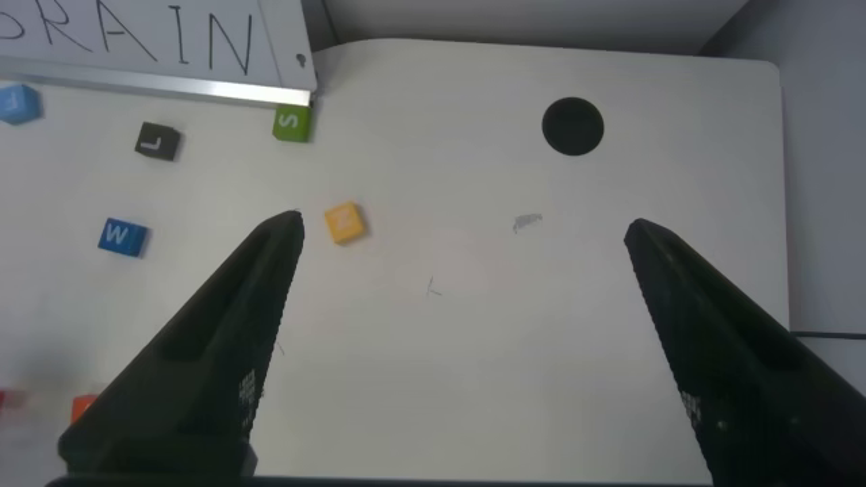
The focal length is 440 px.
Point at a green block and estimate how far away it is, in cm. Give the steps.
Position in the image: (292, 117)
Edge pixels: (275, 123), (310, 123)
Size in the image = 310 - 275 = 35 px
Real size: about 3.3 cm
Distance from the camera = focal length * real size / size in the image = 440 * 3.3 / 35 = 41.5 cm
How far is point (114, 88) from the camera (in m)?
0.428
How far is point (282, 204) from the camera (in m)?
0.414
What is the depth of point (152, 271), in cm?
40.7
